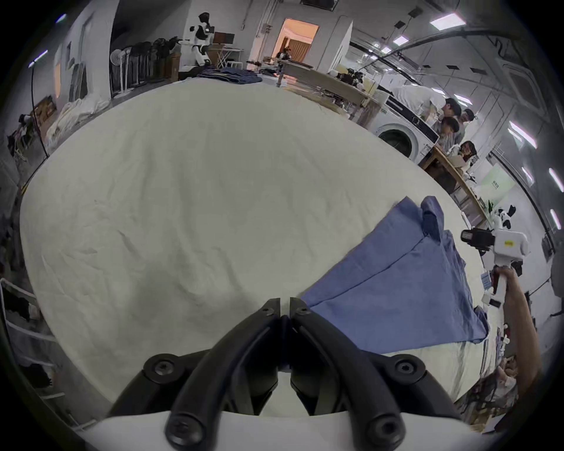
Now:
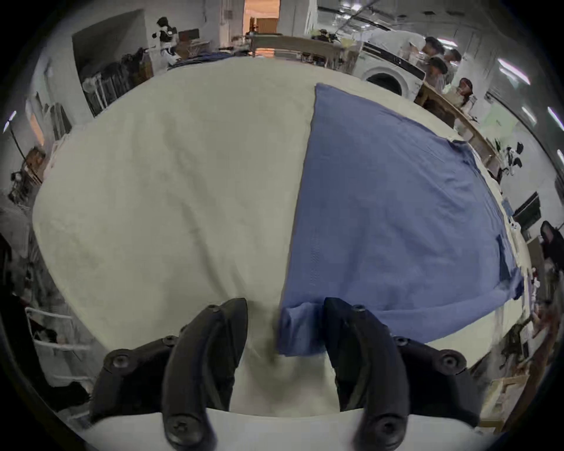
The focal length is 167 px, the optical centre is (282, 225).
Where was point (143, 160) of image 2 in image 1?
[157, 251]
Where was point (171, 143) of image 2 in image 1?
[191, 238]
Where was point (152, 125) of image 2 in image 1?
[166, 185]
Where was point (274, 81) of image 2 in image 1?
[304, 148]
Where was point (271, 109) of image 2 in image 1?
[301, 209]
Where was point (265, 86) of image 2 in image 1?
[296, 157]
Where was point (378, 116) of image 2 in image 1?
[393, 215]
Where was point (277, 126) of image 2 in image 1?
[306, 242]
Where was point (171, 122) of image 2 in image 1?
[189, 192]
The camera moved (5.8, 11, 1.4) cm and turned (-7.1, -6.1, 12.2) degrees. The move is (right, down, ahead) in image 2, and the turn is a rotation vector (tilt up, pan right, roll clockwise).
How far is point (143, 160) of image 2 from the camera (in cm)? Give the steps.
Match in image 1: (157, 251)
Lens distortion: too large to triangulate
Estimated depth: about 14.3 cm
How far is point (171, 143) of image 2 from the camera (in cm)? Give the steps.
Match in image 1: (191, 238)
Lens distortion: too large to triangulate
Estimated depth: about 15.7 cm
